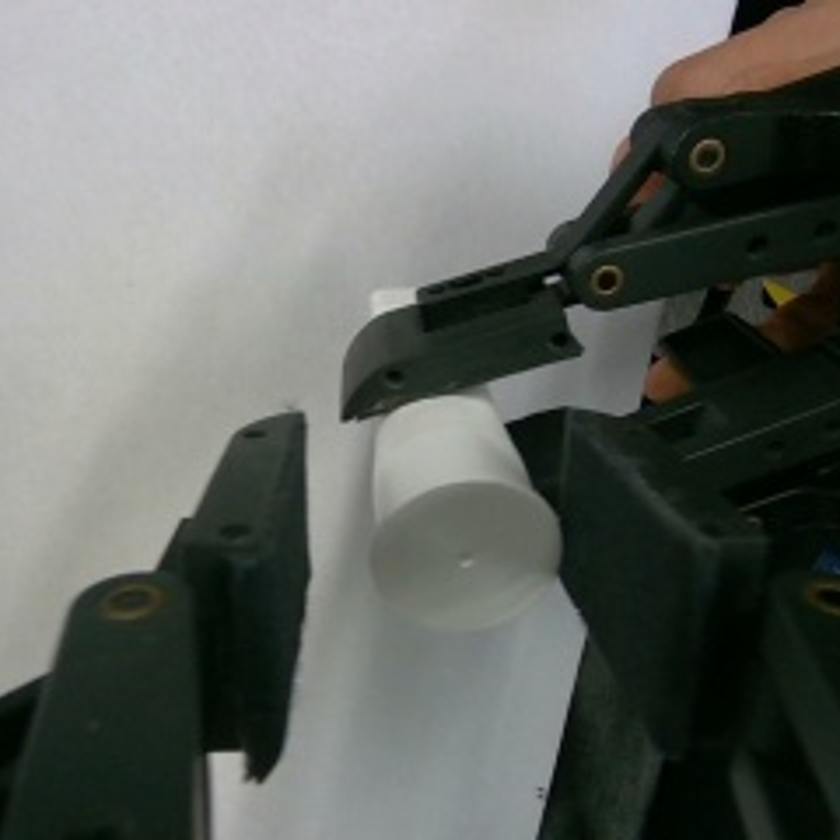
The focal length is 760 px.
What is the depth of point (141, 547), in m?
0.188
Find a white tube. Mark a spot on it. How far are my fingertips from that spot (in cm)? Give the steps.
Where the fingertips would meet: pixel (439, 470), depth ≈ 11.4 cm
White tube: pixel (463, 551), depth ≈ 11.0 cm
Forward = object depth - fingertip depth = 11.0 - 11.4 = -0.4 cm
Right of the fingertips ≈ 0.3 cm
Down from the fingertips ≈ 1.2 cm
Straight-line distance = √(forward² + right² + down²) = √((-0.4)² + 0.3² + 1.2²) = 1.3 cm
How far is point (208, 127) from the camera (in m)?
0.228
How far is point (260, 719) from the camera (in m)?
0.078
